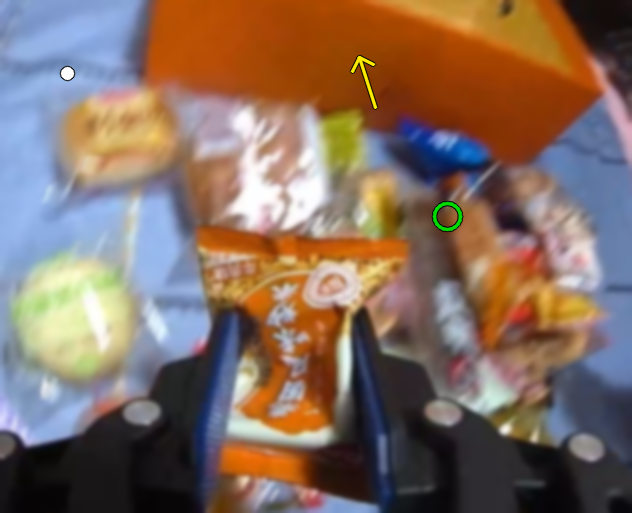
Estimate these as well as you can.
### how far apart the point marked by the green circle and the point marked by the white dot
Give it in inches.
approx. 10.7 in

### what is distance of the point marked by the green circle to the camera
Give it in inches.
approx. 10.9 in

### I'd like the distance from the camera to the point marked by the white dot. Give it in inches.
approx. 11.2 in

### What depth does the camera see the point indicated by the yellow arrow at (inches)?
approx. 11.2 in

